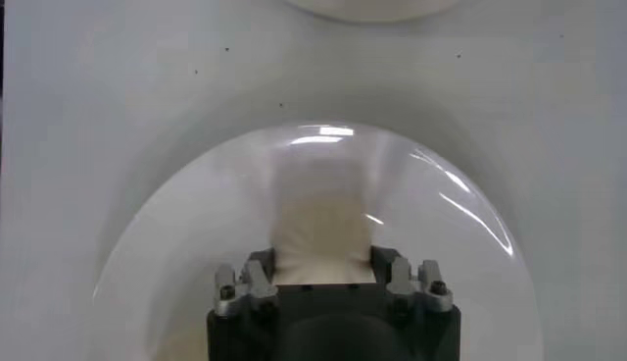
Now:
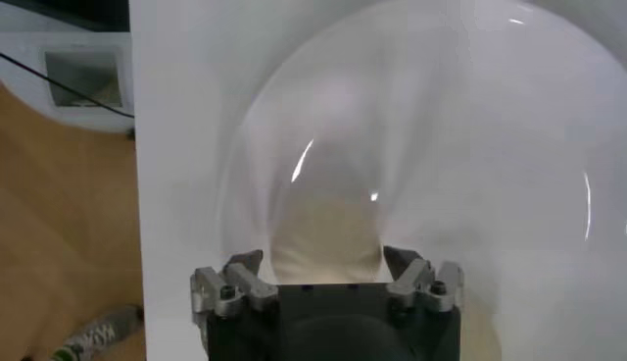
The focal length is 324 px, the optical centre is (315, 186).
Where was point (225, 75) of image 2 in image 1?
[108, 190]
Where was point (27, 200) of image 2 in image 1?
out of view
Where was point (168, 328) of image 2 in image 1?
out of view
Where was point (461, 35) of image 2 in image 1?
[338, 155]
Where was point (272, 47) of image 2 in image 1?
[158, 163]
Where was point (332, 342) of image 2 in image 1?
on the gripper
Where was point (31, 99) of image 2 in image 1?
out of view
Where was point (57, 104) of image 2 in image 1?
out of view
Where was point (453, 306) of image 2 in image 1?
on the gripper
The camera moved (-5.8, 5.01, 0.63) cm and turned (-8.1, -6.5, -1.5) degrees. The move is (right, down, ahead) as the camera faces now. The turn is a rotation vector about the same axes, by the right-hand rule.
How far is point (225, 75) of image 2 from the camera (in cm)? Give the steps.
Same point in image 1: (108, 190)
Lens distortion: small
With the camera's turn undone = (108, 190) rotated by (8.1, 6.5, 1.5) degrees = (155, 140)
Parallax in x = 155 - 225 = -70 px
Pixels from centre = 155 - 315 = -160 px
Depth = (focal length * move right - pixels from centre * move ahead) / parallax = (324 * (-5.8) - (-160) * 0.63) / (-70) = (-1879.2 - (-100.8)) / (-70) = -1778.4 / (-70) = 25.4 cm
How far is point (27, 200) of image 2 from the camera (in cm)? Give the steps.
Same point in image 1: out of view, so can't triangulate
Depth ~ 102.2 cm
